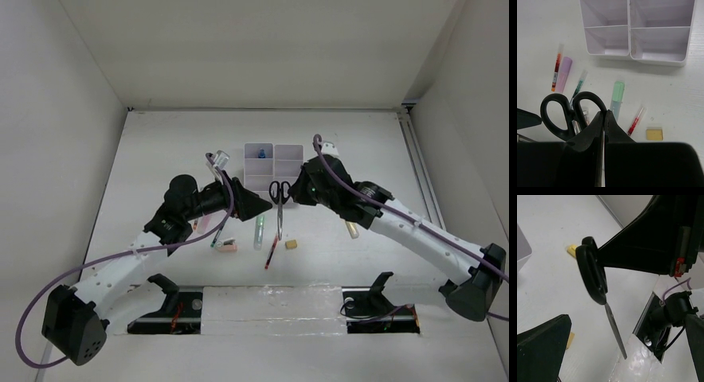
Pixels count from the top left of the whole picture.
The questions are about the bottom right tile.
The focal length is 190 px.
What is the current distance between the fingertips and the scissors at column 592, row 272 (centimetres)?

It's 4.9cm.

